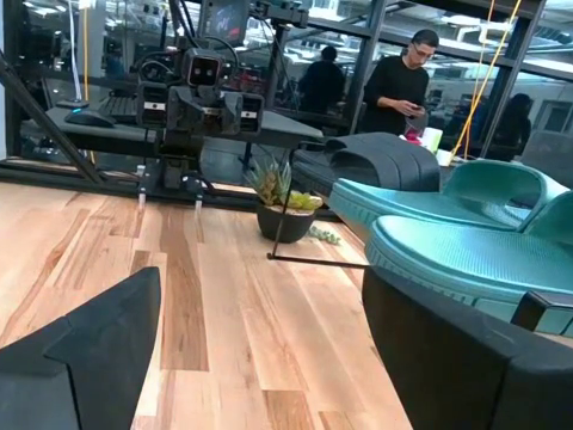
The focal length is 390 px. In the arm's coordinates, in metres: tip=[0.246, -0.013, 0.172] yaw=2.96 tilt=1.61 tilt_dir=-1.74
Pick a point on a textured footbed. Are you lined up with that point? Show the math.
Textured footbed: pixel (481, 264)
Spot straight below the gripper: below the image
Gap right in the image ≈ 0.125 m
Gap up in the image ≈ 0.088 m
Image right, in the arm's axes = (cos(yaw), sin(yaw)) = (cos(2.96), sin(2.96)) = (-0.984, 0.181)
Image up, in the arm's axes = (-sin(yaw), cos(yaw)) = (-0.181, -0.984)
Move = gap right × image right + gap up × image up = 0.125 × (-0.984, 0.181) + 0.088 × (-0.181, -0.984) = (-0.139, -0.064) m
Goal = tip + move = (0.246, -0.013) + (-0.139, -0.064) = (0.107, -0.077) m
Length of the move = √((-0.139)² + (-0.064)²) = 0.153 m
Lined up (within 0.02 m)? 0.153 ≥ 0.02, so no
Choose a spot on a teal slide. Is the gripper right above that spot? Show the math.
Teal slide: pixel (470, 203)
Spot straight below the gripper: below the image
Gap right in the image ≈ 0.201 m
Gap up in the image ≈ 0.225 m
Image right, in the arm's axes = (cos(yaw), sin(yaw)) = (cos(2.96), sin(2.96)) = (-0.984, 0.181)
Image up, in the arm's axes = (-sin(yaw), cos(yaw)) = (-0.181, -0.984)
Move = gap right × image right + gap up × image up = 0.201 × (-0.984, 0.181) + 0.225 × (-0.181, -0.984) = (-0.239, -0.185) m
Goal = tip + move = (0.246, -0.013) + (-0.239, -0.185) = (0.007, -0.198) m
Length of the move = √((-0.239)² + (-0.185)²) = 0.302 m
Lined up (within 0.02 m)? 0.302 ≥ 0.02, so no
